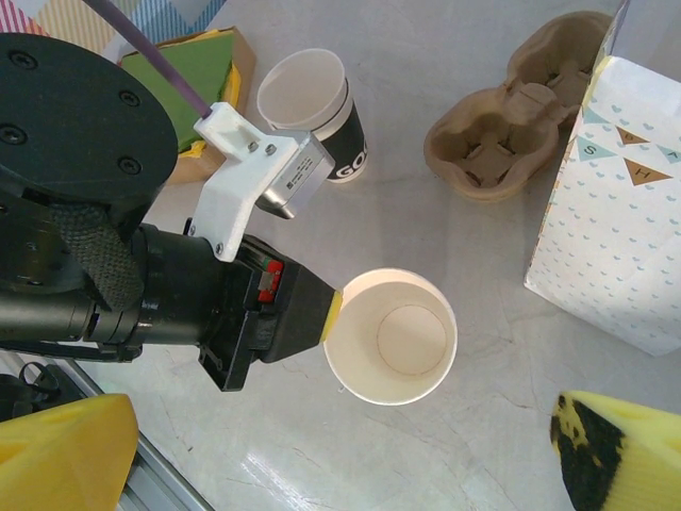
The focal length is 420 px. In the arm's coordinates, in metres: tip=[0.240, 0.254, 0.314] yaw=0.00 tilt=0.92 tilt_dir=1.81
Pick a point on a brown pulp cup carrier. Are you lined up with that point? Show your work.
Brown pulp cup carrier: at (497, 135)
Going straight down, the gripper lands at: (449, 435)
Gap right in the image ~ 0.081 m
Gap up in the image ~ 0.276 m
Image right, in the arm's axes = (cos(yaw), sin(yaw)) = (cos(0.00), sin(0.00)) = (1.000, 0.000)
Image up, in the arm's axes = (-sin(yaw), cos(yaw)) = (0.000, 1.000)
Move = gap right * image right + gap up * image up = 0.081 * (1.000, 0.000) + 0.276 * (0.000, 1.000) = (0.081, 0.276) m
Goal = tip + move = (0.240, 0.254) + (0.081, 0.276) = (0.321, 0.530) m
Length of the move = sqrt(0.081**2 + 0.276**2) = 0.288 m
Lined up (within 0.02 m)? 0.288 >= 0.02, so no
